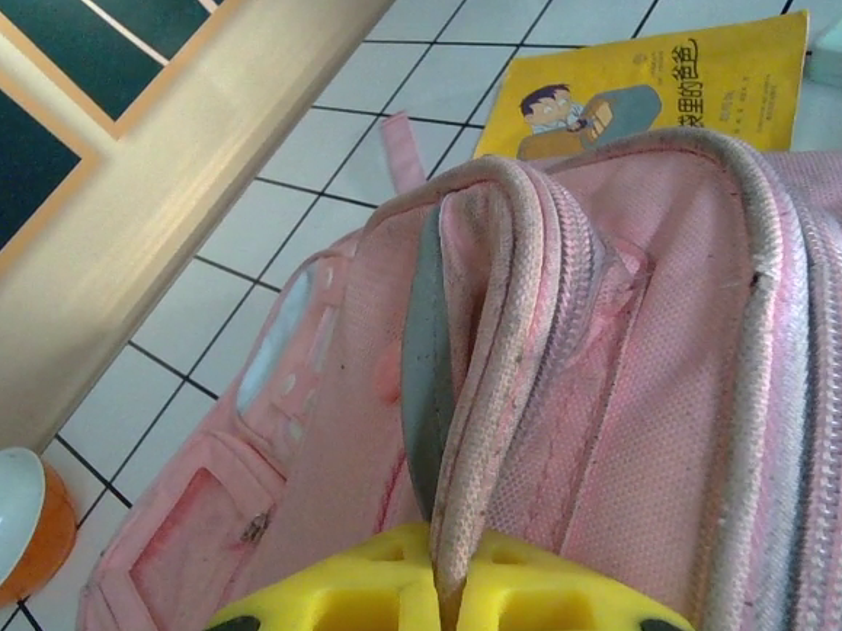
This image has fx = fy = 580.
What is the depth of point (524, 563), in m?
0.08
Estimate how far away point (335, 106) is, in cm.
58.2
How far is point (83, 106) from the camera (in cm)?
47.3
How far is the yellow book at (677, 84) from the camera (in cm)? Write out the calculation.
Actual size ≈ 20.9 cm
Endpoints: (501, 91), (800, 80)
Size in the image = √((800 - 501)² + (91 - 80)²) = 299 px
Depth = focal length × actual size / size in the image = 580 × 20.9 / 299 = 40.5 cm
